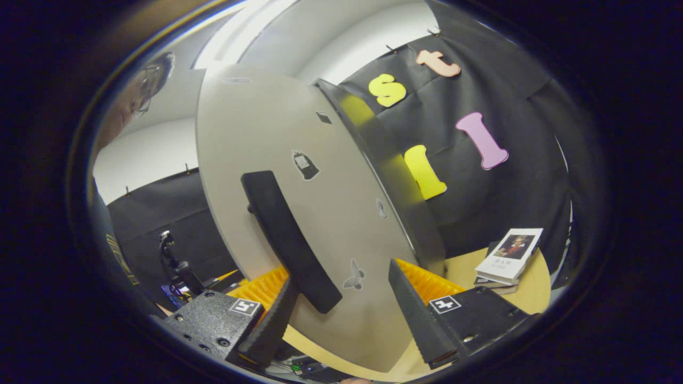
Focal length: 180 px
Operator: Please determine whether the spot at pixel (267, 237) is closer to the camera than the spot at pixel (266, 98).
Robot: yep
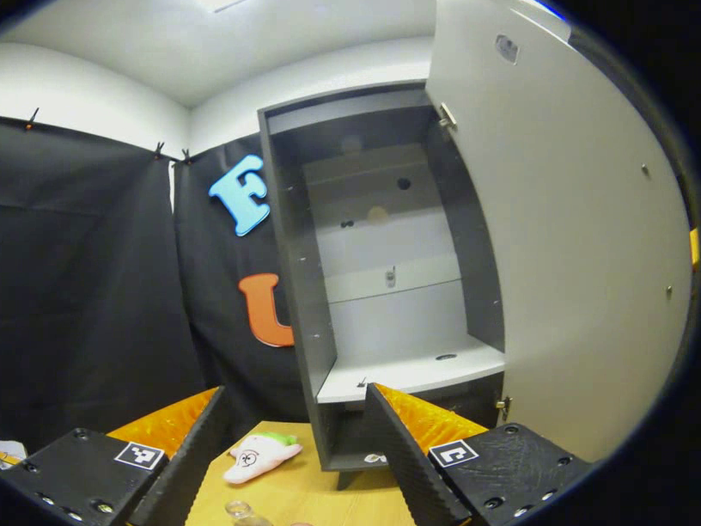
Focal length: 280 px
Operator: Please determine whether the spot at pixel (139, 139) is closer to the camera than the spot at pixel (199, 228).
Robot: nope
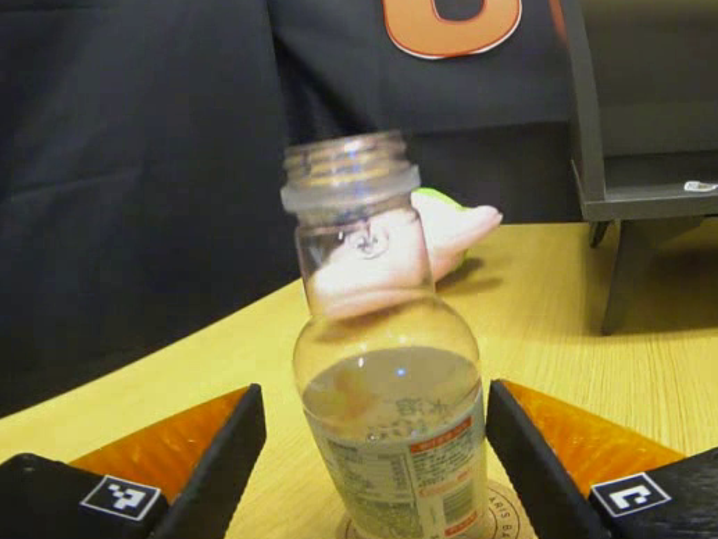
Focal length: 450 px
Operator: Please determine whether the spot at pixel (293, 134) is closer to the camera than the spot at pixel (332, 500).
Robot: nope
